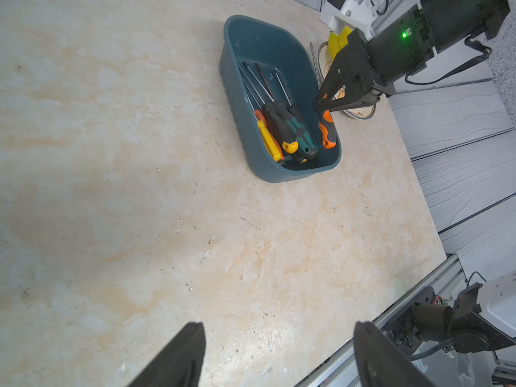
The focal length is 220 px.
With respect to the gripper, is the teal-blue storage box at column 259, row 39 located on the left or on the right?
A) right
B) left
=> B
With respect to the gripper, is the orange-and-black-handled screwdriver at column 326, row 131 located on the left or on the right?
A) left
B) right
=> B
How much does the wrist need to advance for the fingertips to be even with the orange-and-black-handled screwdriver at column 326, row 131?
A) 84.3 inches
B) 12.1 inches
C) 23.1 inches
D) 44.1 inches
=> B
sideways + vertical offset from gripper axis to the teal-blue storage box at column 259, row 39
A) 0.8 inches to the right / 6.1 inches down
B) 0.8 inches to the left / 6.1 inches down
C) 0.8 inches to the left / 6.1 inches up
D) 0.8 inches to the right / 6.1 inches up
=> C
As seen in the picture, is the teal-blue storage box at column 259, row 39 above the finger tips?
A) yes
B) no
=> A
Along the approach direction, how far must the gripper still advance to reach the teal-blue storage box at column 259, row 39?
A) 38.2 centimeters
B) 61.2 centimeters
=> A
